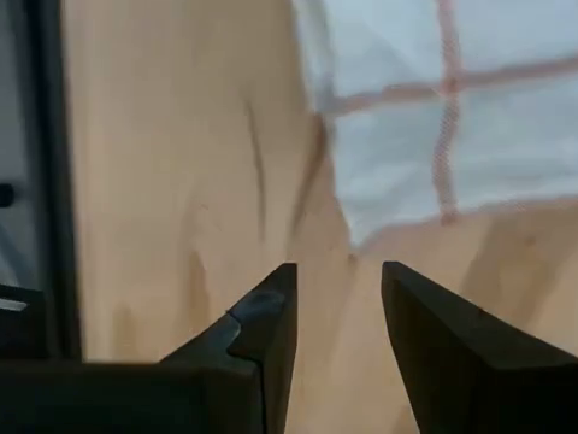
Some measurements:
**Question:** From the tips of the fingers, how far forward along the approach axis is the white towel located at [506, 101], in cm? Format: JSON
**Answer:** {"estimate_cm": 6.0}

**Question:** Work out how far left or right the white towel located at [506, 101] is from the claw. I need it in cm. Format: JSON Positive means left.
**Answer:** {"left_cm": -6.8}

